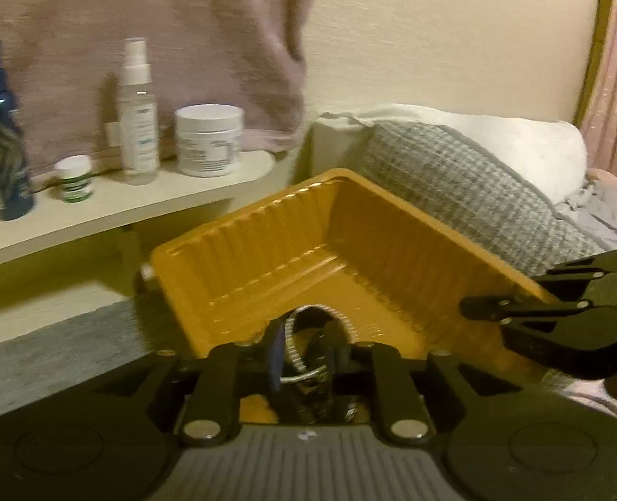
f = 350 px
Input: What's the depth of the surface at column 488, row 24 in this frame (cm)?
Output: about 60.2 centimeters
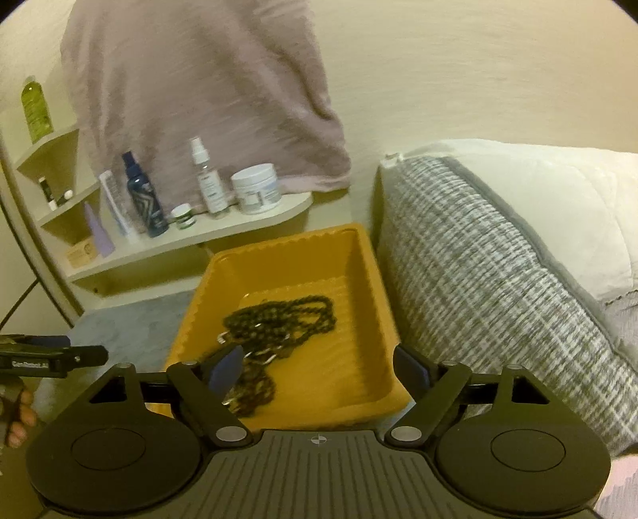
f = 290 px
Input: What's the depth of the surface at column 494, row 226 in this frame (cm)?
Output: about 21.4 centimeters
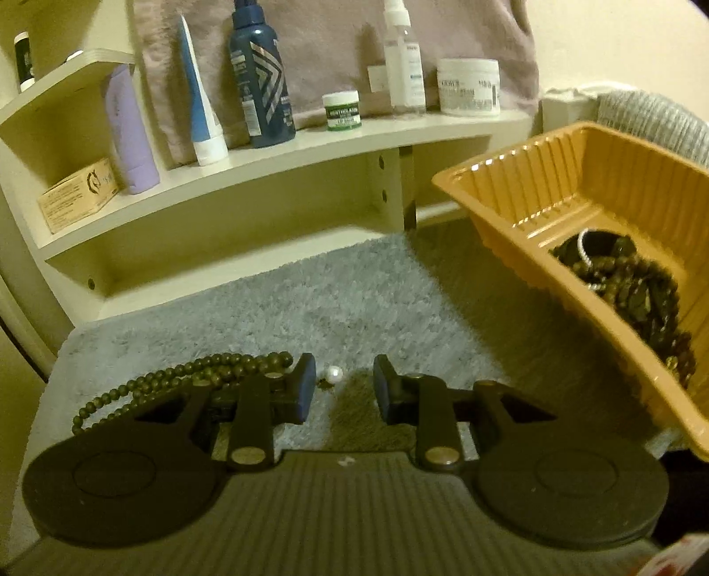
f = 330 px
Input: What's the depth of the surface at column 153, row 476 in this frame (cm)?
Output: about 4.7 centimeters
